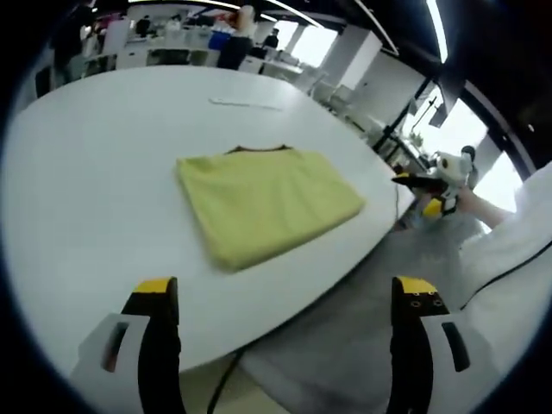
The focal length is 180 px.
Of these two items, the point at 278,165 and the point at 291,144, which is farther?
the point at 291,144

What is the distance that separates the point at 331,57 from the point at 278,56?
1.682 m

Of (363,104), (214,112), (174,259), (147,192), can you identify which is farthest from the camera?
(363,104)

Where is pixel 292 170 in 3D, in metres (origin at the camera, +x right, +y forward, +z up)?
(0.020, 0.385, 0.069)

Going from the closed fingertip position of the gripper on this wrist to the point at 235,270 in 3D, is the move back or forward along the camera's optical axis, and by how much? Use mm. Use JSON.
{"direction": "forward", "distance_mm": 86}

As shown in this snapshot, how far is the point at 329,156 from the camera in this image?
0.538m

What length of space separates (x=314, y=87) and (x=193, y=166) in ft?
8.762

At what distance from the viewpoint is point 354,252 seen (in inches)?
12.47

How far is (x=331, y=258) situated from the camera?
28.6 centimetres

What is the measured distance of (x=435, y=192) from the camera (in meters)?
0.323

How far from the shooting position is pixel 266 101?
66.1cm

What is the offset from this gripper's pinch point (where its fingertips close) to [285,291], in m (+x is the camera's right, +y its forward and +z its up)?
(0.005, 0.093, -0.065)

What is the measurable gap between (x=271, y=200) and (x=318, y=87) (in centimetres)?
345.9

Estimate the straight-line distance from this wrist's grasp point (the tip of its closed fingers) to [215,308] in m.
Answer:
0.109

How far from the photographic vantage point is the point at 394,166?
2306mm

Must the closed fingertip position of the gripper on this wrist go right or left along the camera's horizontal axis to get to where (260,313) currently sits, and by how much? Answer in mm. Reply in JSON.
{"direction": "left", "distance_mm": 24}

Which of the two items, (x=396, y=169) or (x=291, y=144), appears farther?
(x=396, y=169)

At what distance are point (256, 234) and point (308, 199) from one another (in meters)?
0.138

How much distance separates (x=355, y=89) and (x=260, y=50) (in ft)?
10.704

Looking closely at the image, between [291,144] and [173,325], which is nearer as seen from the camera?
[173,325]

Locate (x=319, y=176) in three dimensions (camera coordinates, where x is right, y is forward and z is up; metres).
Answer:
(0.083, 0.413, 0.061)

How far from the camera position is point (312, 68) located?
2.146 meters

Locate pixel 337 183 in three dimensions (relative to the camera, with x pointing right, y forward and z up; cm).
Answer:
(13.0, 42.5, 4.7)

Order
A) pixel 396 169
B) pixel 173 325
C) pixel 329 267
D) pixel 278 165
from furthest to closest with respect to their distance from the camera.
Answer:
pixel 396 169, pixel 278 165, pixel 329 267, pixel 173 325

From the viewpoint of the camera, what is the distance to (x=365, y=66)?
332.1 cm

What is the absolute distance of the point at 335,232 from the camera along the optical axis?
0.328m

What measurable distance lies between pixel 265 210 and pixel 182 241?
5.10 inches
